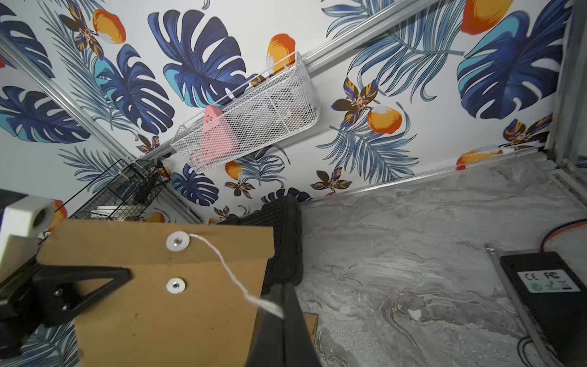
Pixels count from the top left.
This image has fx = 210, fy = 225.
pixel (389, 12) distance from viewpoint - 0.409 meters.
pixel (166, 335) distance to camera - 0.299 meters.
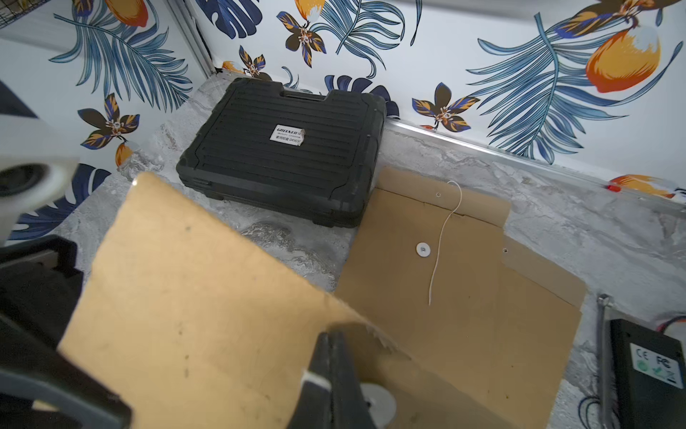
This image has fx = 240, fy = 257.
the black tool case near (290, 148) distance from viewpoint - 0.455 meters.
pixel (270, 379) distance to camera - 0.095 meters.
